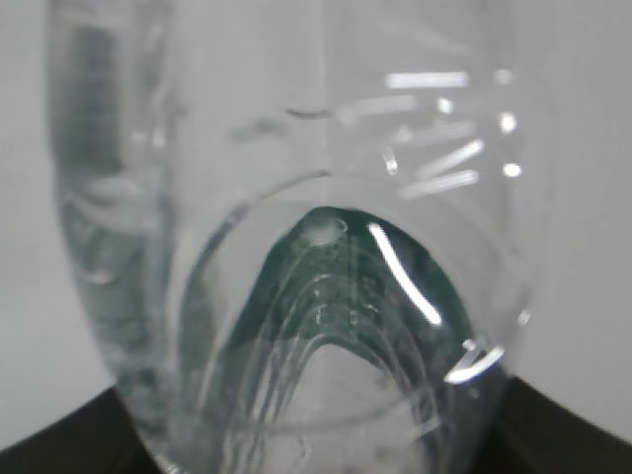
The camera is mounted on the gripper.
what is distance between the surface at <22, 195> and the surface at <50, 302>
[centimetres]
6.1 cm

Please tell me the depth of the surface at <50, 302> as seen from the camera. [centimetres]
25.1 cm

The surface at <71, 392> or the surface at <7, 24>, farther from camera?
the surface at <71, 392>

